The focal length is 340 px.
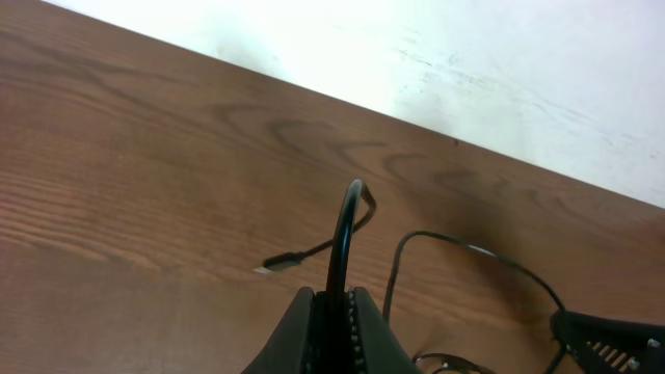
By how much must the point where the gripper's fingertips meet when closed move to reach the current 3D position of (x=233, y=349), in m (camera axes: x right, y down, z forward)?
(-0.124, 0.166, 0.317)

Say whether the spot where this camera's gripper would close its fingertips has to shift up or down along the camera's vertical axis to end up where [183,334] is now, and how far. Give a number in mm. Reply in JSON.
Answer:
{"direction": "down", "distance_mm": 142}

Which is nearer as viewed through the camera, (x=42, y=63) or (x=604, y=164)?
(x=42, y=63)

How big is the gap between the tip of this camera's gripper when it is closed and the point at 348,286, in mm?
413

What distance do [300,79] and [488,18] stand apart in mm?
304

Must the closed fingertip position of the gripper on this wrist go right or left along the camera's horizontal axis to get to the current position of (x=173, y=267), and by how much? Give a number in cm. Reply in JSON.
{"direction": "left", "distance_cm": 20.4}

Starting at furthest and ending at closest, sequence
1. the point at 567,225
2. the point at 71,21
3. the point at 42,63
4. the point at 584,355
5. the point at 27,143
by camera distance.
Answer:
the point at 567,225
the point at 71,21
the point at 42,63
the point at 27,143
the point at 584,355

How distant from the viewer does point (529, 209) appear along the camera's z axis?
2.226 feet

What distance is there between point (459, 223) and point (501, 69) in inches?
10.44

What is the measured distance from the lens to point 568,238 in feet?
2.24

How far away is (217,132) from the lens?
0.52 meters

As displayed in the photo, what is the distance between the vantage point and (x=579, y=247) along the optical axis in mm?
683

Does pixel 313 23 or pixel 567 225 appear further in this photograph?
pixel 567 225

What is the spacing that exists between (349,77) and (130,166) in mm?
361

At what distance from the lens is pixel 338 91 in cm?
60.7

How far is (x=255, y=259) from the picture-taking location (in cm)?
46.3

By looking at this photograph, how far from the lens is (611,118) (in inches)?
23.07

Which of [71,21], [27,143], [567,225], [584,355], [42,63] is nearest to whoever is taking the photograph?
[584,355]

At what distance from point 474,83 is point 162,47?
513mm

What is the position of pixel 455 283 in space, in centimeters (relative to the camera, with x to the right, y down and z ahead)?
(19.8, 15.8, 55.4)

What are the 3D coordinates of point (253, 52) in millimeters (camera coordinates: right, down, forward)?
(-134, -220, 549)

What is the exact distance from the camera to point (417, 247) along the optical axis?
21.88 inches

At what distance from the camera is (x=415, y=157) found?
0.63 metres

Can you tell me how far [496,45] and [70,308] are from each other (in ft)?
2.10

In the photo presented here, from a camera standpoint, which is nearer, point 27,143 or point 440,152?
point 27,143

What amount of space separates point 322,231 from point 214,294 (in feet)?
0.57

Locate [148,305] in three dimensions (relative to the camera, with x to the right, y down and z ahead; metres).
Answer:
(-0.224, 0.142, 0.400)
